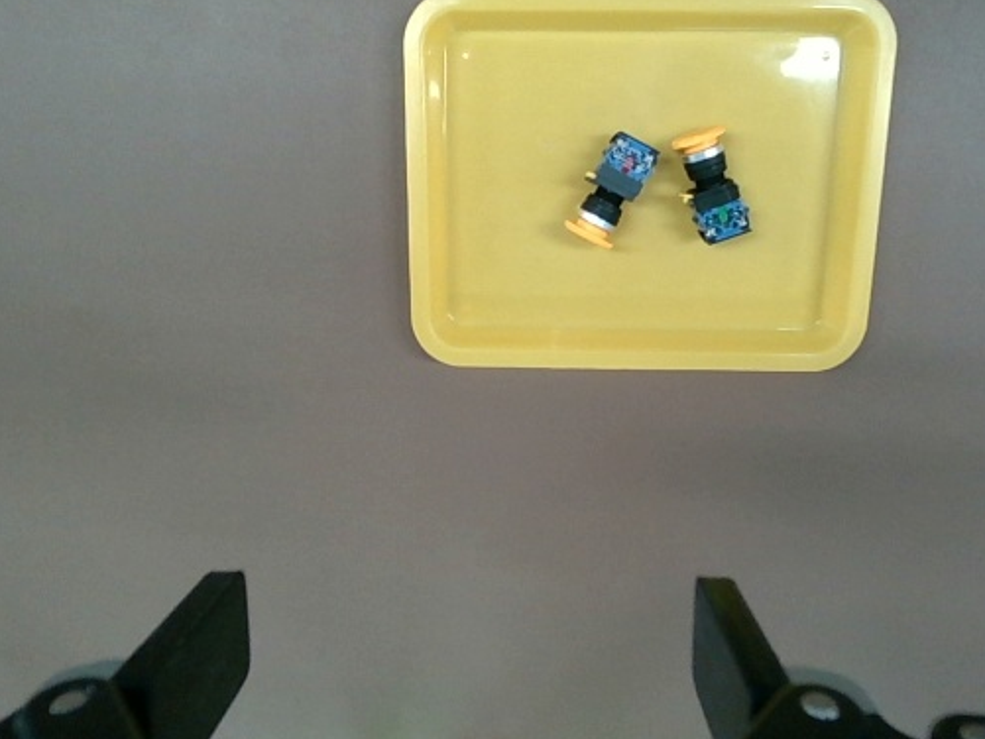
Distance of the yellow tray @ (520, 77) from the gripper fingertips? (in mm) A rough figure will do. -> ~450 millimetres
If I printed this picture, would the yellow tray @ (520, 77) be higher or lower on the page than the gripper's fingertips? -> higher
